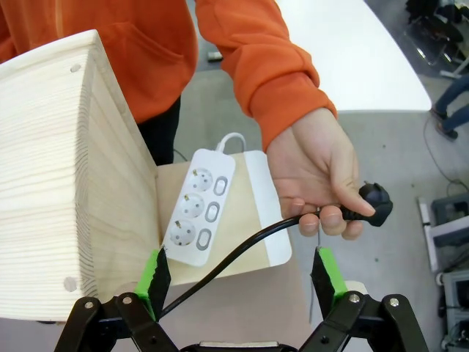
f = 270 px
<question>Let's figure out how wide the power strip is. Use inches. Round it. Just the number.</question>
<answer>3</answer>
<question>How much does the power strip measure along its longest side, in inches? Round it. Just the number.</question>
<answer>7</answer>
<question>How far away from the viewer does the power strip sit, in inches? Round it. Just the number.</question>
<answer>15</answer>
